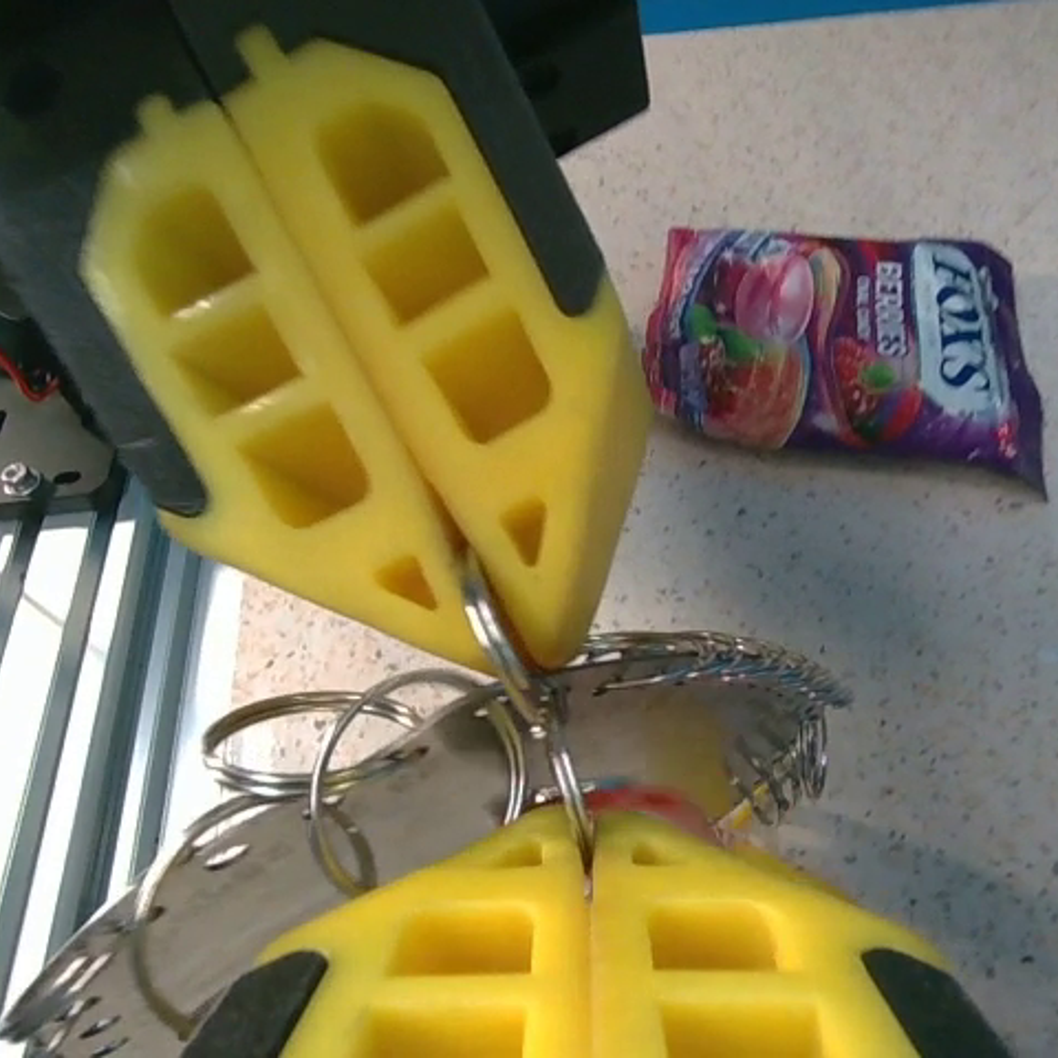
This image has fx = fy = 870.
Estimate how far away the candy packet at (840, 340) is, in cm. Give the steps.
True size ≈ 15.8 cm
Opposite edges: (653, 310), (1027, 371)
Apparent size = √((1027 − 653)² + (371 − 310)²) = 379 px
Depth = focal length × true size / apparent size = 870 × 15.8 / 379 = 36.3 cm
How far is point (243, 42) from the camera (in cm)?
8.0
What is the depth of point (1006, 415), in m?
0.33
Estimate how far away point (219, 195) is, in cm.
8.1
